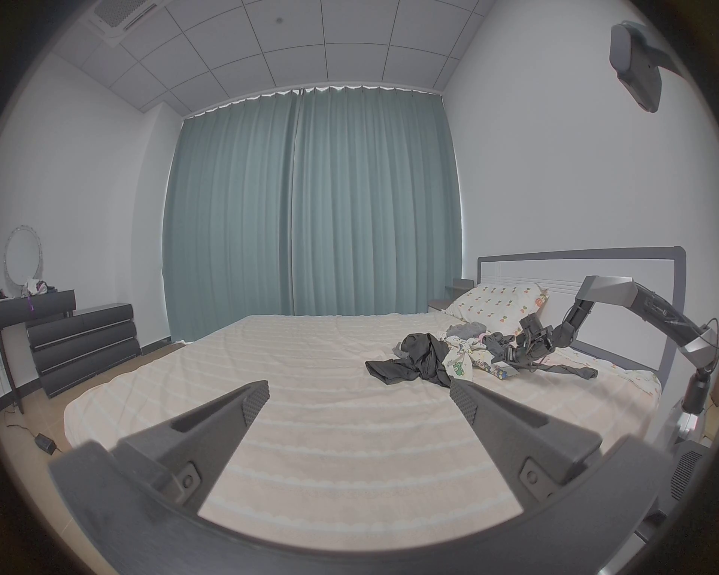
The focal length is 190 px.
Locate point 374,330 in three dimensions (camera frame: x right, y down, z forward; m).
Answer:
(0.094, 0.257, 1.131)

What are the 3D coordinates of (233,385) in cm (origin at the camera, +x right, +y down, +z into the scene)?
(-40.8, 32.4, 52.5)

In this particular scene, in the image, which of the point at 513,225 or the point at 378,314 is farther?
the point at 378,314

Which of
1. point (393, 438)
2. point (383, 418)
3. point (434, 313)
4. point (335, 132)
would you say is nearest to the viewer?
point (393, 438)

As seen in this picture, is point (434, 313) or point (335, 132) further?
point (335, 132)

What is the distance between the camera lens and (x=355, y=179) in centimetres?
170.7

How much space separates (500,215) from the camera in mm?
1193

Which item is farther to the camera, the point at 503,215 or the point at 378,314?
the point at 378,314

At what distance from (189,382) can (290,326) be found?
2.410ft

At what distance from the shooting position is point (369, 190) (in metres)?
1.720

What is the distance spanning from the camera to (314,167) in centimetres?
168.0

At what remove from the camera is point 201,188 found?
5.327 ft

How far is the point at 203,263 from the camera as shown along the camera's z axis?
1.708 m

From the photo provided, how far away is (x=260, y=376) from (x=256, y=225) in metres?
1.560

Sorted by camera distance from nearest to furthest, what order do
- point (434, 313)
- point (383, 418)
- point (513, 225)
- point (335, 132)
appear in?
point (383, 418) < point (513, 225) < point (434, 313) < point (335, 132)

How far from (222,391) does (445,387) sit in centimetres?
69.4

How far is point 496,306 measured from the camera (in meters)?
1.020

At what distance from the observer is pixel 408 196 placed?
173.8 cm

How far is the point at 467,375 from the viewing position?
532 mm

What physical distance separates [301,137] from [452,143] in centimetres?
161.0

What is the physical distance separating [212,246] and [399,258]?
74.98 inches

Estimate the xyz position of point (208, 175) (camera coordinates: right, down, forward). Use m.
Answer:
(-1.655, -1.233, 1.614)

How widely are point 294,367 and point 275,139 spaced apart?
7.086 feet
